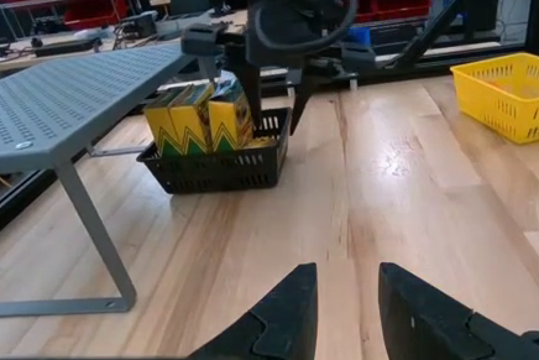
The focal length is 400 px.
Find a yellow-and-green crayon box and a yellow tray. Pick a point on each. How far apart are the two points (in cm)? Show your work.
Yellow-and-green crayon box: pixel (229, 107), depth: about 39.3 cm
Yellow tray: pixel (537, 104), depth: about 41.3 cm
Gap across the image: about 31.5 cm
Depth gap = 41.3 - 39.3 = 2.0 cm
Total distance = sqrt(gap across the image^2 + depth gap^2) = sqrt(31.5^2 + 2.0^2) = 31.6 cm
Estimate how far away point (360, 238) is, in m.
0.346
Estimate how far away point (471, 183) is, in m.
0.393
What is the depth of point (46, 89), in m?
0.378
